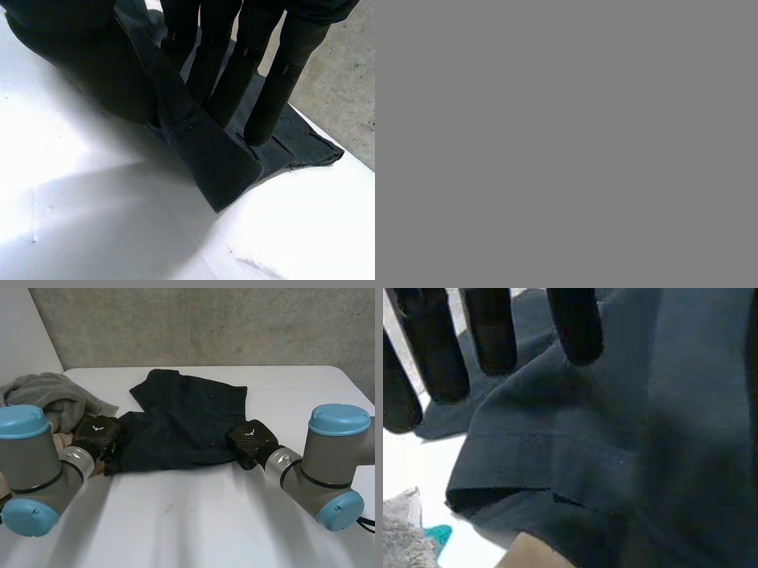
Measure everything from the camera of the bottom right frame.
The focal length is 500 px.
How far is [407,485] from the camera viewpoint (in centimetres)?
49.7

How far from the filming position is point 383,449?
1.892 ft

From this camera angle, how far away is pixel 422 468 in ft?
1.666

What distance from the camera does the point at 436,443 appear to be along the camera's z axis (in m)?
0.534

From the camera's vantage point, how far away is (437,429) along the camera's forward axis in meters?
0.548
